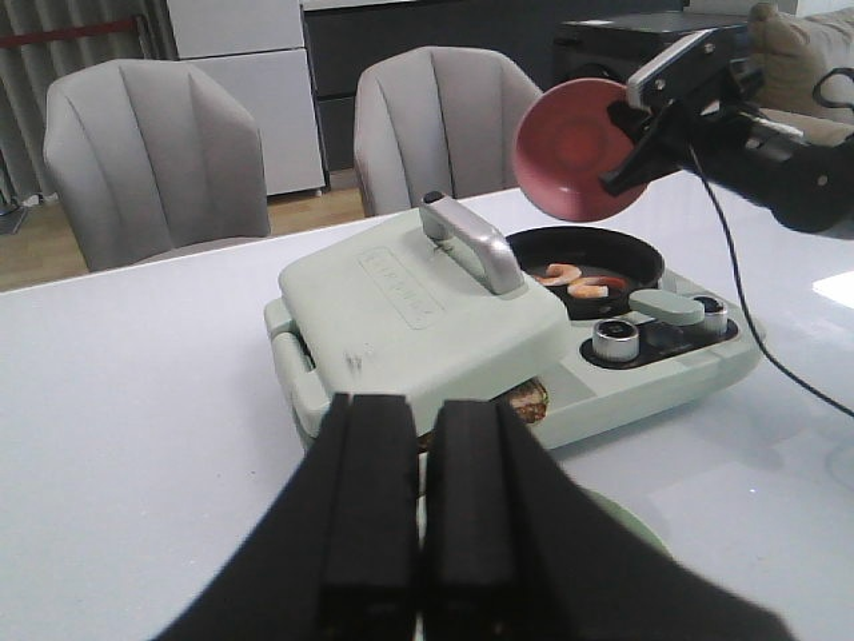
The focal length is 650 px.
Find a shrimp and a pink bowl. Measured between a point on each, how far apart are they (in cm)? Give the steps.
Shrimp: at (591, 286), depth ≈ 58.9 cm
Pink bowl: at (567, 140), depth ≈ 61.9 cm
Difference across the image ≈ 13.8 cm
Depth difference = 61.9 - 58.9 = 3.0 cm
Straight-line distance = √(difference across the image² + depth difference²) = √(13.8² + 3.0²) = 14.1 cm
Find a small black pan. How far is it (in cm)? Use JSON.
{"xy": [601, 253], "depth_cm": 66.0}
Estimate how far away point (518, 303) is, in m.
0.439
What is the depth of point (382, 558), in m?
0.075
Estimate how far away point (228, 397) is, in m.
0.589
